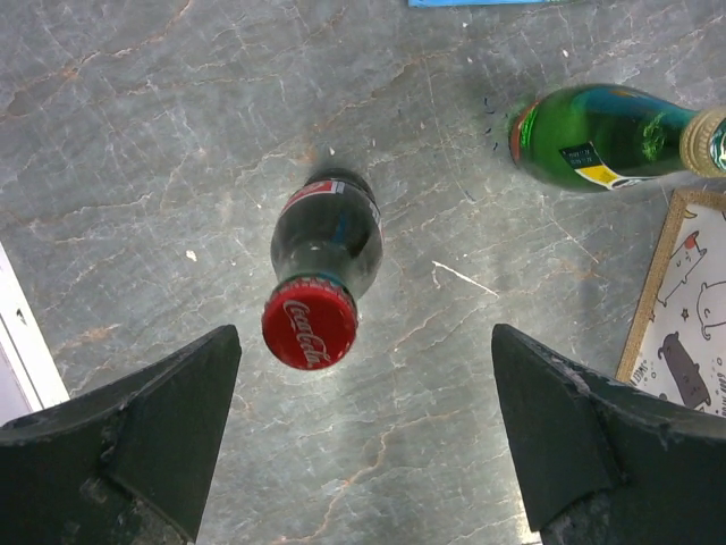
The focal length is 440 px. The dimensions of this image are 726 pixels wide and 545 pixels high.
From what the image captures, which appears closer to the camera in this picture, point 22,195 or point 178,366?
point 178,366

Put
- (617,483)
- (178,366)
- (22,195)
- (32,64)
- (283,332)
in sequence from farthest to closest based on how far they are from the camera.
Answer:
(22,195)
(32,64)
(283,332)
(178,366)
(617,483)

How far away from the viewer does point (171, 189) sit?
0.349 meters

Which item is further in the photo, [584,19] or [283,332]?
[584,19]

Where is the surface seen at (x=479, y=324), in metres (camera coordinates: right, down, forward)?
(0.097, 0.046, 0.393)

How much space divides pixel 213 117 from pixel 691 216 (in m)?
0.388

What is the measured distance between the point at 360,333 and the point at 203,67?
0.800 ft

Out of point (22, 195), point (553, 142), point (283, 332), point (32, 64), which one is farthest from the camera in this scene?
point (22, 195)

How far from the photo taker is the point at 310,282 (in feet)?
0.406

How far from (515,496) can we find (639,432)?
0.451 meters

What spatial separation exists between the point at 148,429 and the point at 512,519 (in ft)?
1.569

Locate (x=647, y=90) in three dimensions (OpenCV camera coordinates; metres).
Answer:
(0.215, -0.141, 0.340)

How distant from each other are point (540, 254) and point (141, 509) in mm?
353

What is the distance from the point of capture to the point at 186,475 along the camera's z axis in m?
0.105

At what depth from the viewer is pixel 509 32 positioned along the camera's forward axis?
0.324m

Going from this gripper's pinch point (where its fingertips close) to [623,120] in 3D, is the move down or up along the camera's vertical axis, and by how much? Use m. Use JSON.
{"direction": "up", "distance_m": 0.095}

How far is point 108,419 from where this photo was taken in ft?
0.247

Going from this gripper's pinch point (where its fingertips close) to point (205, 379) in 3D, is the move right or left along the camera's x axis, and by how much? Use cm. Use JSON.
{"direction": "left", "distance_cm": 4.1}

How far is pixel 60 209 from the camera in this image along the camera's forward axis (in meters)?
0.350

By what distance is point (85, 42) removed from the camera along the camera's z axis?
31.6cm

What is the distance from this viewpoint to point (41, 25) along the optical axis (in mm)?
313

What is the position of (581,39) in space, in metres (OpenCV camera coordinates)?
(0.158, -0.174, 0.328)

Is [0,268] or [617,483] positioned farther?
[0,268]

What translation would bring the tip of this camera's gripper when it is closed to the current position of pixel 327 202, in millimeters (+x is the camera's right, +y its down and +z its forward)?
(-17, -50, 52)

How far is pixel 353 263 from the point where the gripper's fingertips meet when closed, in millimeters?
29

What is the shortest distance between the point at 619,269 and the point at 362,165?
9.46 inches

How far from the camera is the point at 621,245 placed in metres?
0.376
